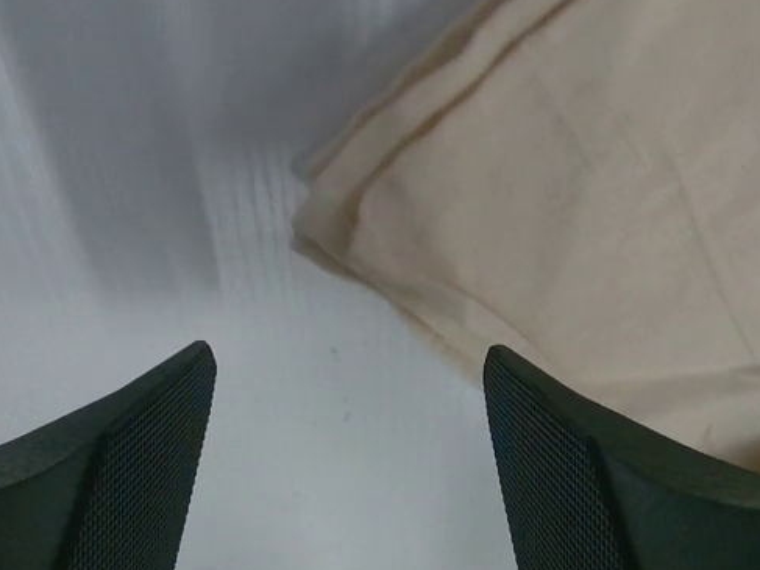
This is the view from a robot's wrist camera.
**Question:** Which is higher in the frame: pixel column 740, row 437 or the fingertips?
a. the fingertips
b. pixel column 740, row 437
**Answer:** a

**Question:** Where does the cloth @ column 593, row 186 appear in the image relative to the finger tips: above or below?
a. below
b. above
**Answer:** b

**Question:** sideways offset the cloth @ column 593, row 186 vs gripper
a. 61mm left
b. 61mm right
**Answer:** b

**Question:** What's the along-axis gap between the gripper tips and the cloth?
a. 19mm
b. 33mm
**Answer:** b

